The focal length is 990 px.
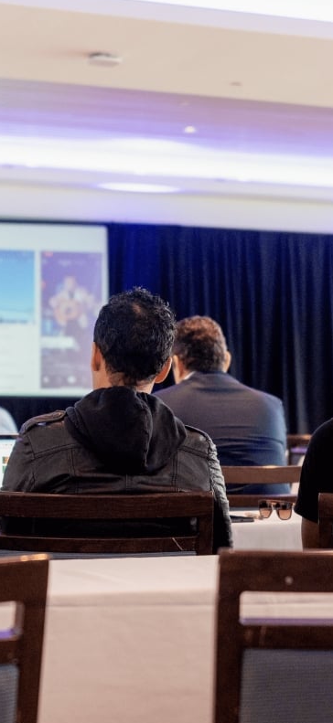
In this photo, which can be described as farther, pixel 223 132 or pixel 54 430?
pixel 223 132

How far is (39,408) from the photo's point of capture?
9022 mm

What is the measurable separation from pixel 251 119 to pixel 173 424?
5.06 metres

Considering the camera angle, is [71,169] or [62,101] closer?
[62,101]

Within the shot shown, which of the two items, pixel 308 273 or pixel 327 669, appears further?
pixel 308 273

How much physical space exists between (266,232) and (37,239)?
2366mm

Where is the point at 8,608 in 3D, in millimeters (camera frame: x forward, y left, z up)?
(1006, 161, -252)

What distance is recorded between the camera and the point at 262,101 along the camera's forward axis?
5745 millimetres

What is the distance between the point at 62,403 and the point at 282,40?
5.11 metres

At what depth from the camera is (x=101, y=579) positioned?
1206mm

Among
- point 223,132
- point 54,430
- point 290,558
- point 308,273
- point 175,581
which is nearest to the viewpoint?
point 290,558

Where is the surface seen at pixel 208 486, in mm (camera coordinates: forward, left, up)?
(1897, -80, -241)

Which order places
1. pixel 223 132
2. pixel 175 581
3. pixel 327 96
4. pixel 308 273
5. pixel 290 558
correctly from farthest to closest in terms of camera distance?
pixel 308 273 > pixel 223 132 > pixel 327 96 > pixel 175 581 > pixel 290 558

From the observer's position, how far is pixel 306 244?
9869mm

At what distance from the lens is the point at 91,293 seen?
8.86 meters

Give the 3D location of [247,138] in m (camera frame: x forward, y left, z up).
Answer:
(7.25, -0.59, 1.64)

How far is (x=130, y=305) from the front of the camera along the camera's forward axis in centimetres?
207

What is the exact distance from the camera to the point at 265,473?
286 cm

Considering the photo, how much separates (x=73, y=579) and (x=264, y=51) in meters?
4.01

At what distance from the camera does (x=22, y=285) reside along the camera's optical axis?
341 inches

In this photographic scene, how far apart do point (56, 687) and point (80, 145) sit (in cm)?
669

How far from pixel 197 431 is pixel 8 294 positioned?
273 inches

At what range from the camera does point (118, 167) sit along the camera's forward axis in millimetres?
7865
